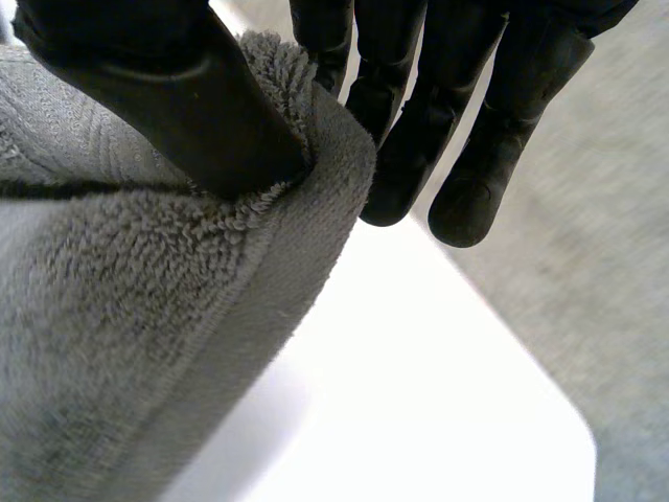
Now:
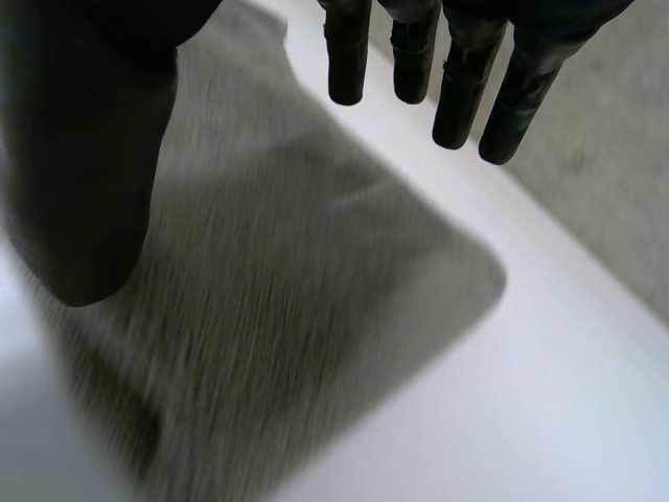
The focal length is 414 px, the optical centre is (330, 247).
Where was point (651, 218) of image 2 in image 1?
[492, 233]
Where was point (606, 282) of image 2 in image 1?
[454, 284]
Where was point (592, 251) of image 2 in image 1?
[451, 258]
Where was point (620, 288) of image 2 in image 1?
[468, 289]
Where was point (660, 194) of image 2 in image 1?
[497, 214]
